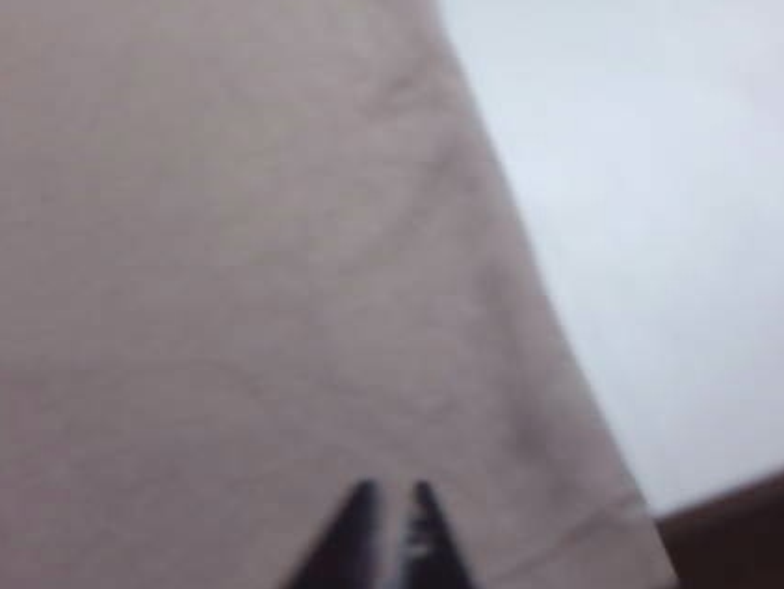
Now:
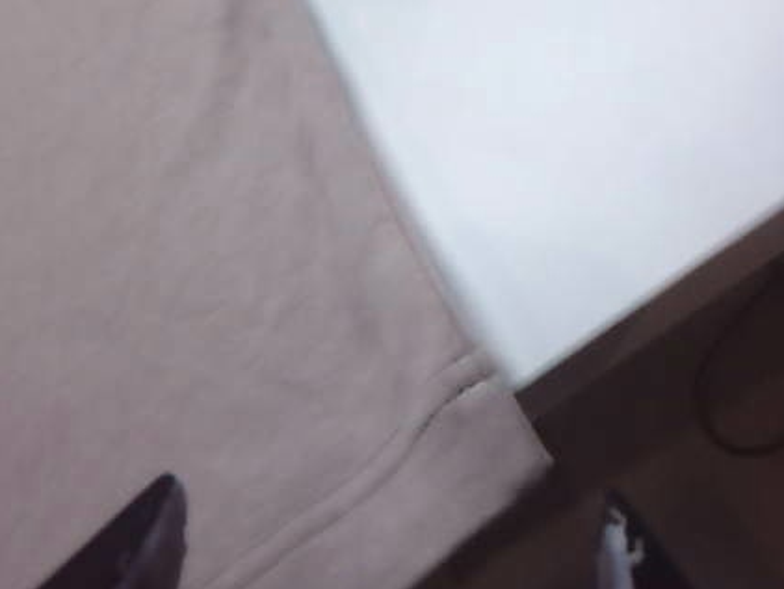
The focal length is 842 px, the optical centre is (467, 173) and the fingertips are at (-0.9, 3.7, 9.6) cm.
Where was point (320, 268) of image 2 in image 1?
[484, 381]
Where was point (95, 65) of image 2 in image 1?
[284, 163]
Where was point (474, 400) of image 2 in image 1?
[631, 515]
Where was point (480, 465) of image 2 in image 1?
[635, 567]
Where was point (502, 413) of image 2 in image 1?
[656, 530]
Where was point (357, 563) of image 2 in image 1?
out of view
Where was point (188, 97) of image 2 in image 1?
[377, 213]
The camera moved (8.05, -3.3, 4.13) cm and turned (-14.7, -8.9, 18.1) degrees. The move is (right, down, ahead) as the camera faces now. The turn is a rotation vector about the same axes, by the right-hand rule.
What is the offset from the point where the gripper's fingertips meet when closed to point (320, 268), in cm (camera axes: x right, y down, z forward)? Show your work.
Same point in image 1: (484, 381)
Lens distortion: small
Corrected for the turn = (484, 381) rotated by (14.7, 8.9, -18.1) degrees = (643, 130)
Parallax in x = 643 - 320 = 323 px
Pixels from centre = 643 - 467 = 176 px
Depth = (focal length · move right - pixels from centre · move ahead) / parallax = (842 · 8.05 - 176 · 4.13) / 323 = (6778.1 - 726.88) / 323 = 6051.22 / 323 = 18.7 cm
Right of the camera = (x - centre x) · depth / focal length = (320 - 467) · 18.7 / 842 = -3.3 cm
Down from the camera = (y - centre y) · depth / focal length = (268 - 173) · 18.7 / 842 = 2.1 cm
From the fingertips = (right, down, depth) - fingertips = (-3.3, 2.1, 18.7) - (-0.9, 3.7, 9.6) = (-2.4, -1.6, 9.1) cm
Between the fingers? no
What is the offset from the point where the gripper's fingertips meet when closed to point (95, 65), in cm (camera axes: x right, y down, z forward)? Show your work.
Same point in image 1: (284, 163)
Lens distortion: small
Corrected for the turn = (284, 163) rotated by (14.7, 8.9, -18.1) degrees = (385, -14)
Parallax in x = 385 - 95 = 290 px
Pixels from centre = 385 - 467 = -82 px
Depth = (focal length · move right - pixels from centre · move ahead) / parallax = (842 · 8.05 - (-82) · 4.13) / 290 = (6778.1 - (-338.66)) / 290 = 7116.76 / 290 = 24.5 cm
Right of the camera = (x - centre x) · depth / focal length = (95 - 467) · 24.5 / 842 = -10.8 cm
Down from the camera = (y - centre y) · depth / focal length = (65 - 173) · 24.5 / 842 = -3.1 cm
From the fingertips = (right, down, depth) - fingertips = (-10.8, -3.1, 24.5) - (-0.9, 3.7, 9.6) = (-9.9, -6.8, 14.9) cm
Between the fingers? no
